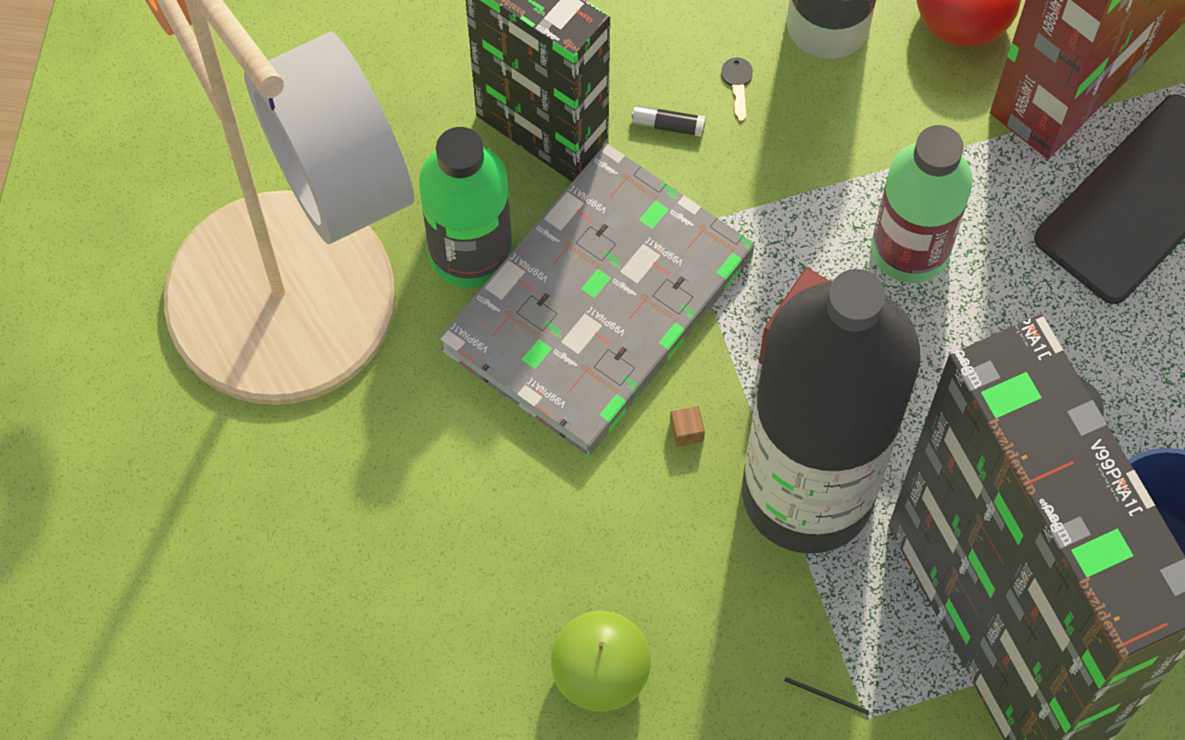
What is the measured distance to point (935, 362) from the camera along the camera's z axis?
1602mm

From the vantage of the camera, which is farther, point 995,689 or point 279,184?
point 279,184

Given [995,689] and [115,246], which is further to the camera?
[115,246]

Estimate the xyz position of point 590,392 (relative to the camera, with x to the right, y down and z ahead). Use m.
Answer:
(-0.002, 0.015, 1.570)

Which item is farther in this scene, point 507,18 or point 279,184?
point 279,184

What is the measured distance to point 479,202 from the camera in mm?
1521

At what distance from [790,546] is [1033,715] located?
205mm

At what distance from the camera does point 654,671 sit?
59.82 inches

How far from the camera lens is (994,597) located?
4.573 ft

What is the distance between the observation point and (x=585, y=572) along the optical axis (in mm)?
1545

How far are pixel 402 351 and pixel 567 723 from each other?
279 millimetres

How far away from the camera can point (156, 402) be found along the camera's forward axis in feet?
5.217

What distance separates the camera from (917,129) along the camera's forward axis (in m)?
1.670

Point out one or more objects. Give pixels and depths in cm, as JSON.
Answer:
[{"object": "bottle", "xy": [828, 412], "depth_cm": 133.1}, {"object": "box", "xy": [542, 76], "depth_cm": 154.5}]

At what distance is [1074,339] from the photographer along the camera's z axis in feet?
5.275

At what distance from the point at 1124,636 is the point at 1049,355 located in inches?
6.30

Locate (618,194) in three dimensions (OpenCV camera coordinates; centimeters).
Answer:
(1.8, -12.0, 162.6)

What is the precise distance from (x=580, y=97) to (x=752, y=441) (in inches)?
10.14
